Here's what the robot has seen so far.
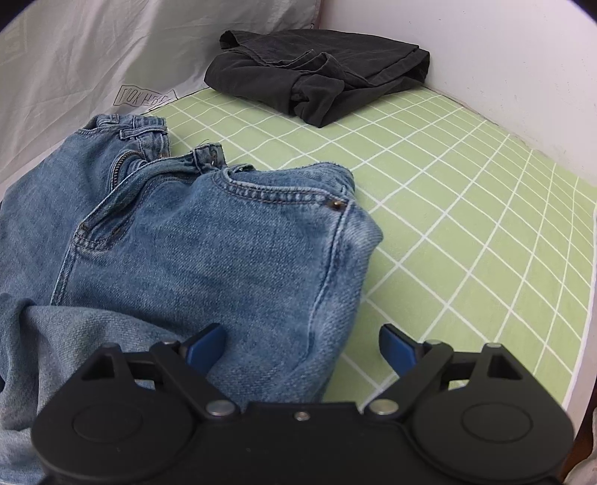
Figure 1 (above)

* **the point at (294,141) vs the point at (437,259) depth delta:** 8.8cm
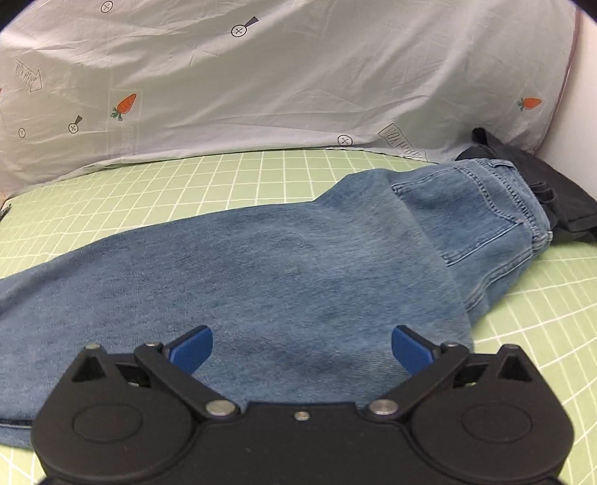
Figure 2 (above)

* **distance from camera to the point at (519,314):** 23.5cm
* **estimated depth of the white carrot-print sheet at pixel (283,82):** 43.5cm
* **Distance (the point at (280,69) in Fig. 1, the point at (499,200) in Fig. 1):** 31.3cm
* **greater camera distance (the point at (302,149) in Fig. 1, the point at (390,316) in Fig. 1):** the point at (302,149) in Fig. 1
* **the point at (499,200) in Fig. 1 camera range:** 24.4cm
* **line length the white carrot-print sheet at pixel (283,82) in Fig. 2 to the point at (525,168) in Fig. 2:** 52.9cm
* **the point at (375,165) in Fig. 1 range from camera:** 26.6cm
